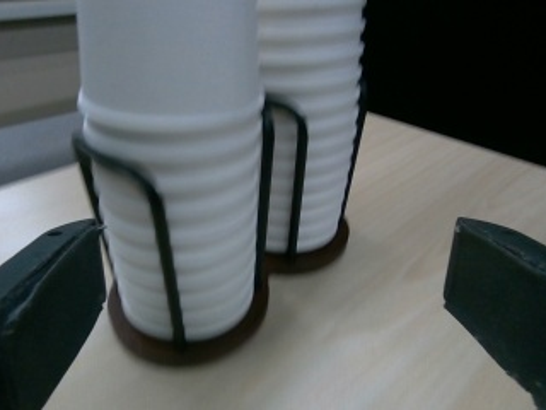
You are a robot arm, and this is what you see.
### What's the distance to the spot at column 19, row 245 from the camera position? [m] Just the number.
0.278

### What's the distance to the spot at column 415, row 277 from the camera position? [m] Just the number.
0.283

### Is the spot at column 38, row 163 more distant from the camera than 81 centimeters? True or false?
true

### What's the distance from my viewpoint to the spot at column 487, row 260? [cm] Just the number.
8.2

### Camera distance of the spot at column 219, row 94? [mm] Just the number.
146

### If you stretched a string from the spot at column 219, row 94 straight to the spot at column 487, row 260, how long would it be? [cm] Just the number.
10.8

